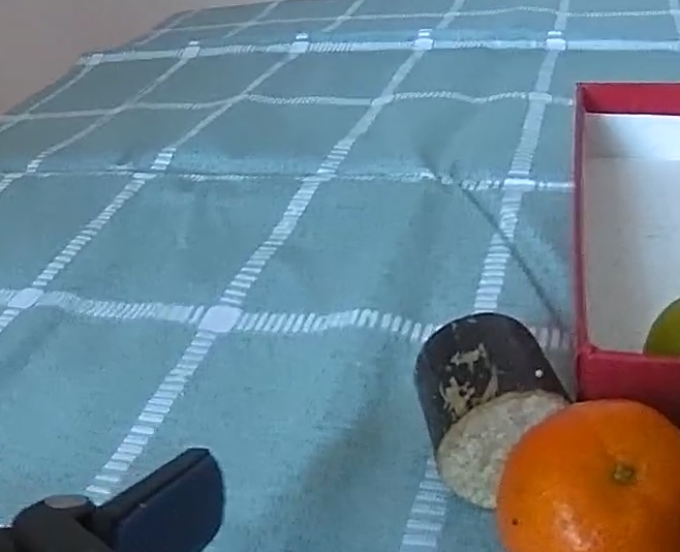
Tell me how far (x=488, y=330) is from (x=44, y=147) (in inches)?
12.84

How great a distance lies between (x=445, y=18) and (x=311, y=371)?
1.327 feet

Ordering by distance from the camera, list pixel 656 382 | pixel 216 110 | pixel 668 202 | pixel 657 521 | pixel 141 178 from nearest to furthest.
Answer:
1. pixel 657 521
2. pixel 656 382
3. pixel 668 202
4. pixel 141 178
5. pixel 216 110

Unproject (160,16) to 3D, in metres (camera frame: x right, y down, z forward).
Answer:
(-0.211, -0.291, 0.827)

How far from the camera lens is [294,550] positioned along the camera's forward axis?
0.165 m

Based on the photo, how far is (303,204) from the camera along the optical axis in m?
0.309

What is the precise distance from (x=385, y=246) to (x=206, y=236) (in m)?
0.074

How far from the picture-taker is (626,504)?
12.5 cm

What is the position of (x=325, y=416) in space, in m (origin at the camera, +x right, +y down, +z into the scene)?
(-0.004, 0.037, 0.203)

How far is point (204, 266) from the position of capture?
280mm

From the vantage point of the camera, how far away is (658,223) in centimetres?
25.7

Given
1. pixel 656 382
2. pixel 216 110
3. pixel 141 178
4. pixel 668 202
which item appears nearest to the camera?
pixel 656 382

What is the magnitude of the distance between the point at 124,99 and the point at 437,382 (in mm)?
365

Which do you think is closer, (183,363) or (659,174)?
(183,363)

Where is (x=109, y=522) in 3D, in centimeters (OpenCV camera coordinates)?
(-3.4, 3.5, 10.4)

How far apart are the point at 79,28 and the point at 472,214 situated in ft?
2.322

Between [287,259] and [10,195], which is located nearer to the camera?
[287,259]

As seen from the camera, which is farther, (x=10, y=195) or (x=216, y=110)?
(x=216, y=110)

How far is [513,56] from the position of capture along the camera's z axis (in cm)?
44.7

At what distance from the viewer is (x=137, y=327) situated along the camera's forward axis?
25.3 centimetres

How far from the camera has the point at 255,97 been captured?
1.421 feet

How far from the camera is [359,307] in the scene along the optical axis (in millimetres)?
243

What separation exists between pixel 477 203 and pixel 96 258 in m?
0.151
